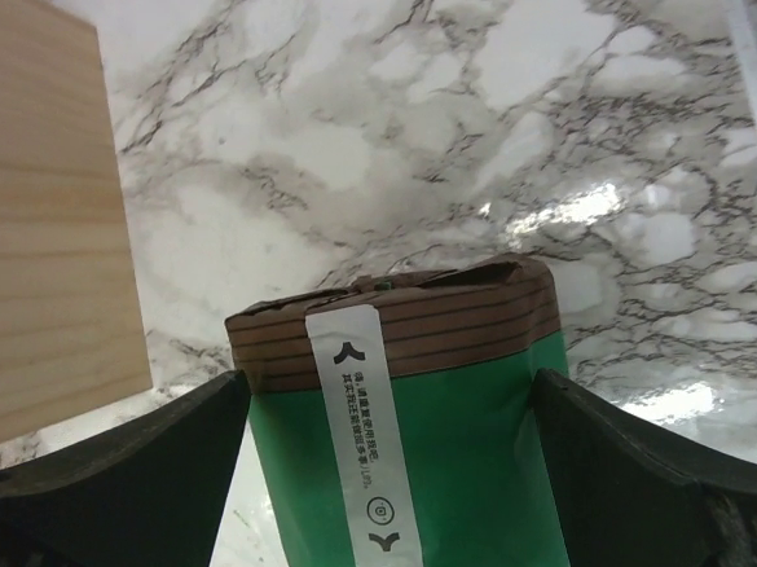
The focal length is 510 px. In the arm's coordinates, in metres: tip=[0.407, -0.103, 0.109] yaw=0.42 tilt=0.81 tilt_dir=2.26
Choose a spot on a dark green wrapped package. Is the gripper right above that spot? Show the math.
Dark green wrapped package: at (418, 492)
Going straight down, the gripper lands at: (387, 380)
Offset right in the picture ≈ 0.014 m
Offset up in the picture ≈ -0.025 m
Picture right, in the arm's axes = (cos(yaw), sin(yaw)) = (cos(0.42), sin(0.42)) = (0.913, 0.408)
Picture up, in the arm's axes = (-sin(yaw), cos(yaw)) = (-0.408, 0.913)
Move = offset right * picture right + offset up * picture up = 0.014 * (0.913, 0.408) + (-0.025) * (-0.408, 0.913) = (0.023, -0.017) m
New position = tip + move = (0.407, -0.103) + (0.023, -0.017) = (0.430, -0.120) m
Length of the move = sqrt(0.023^2 + (-0.017)^2) = 0.029 m
Lined up (within 0.02 m)? 0.029 >= 0.02, so no
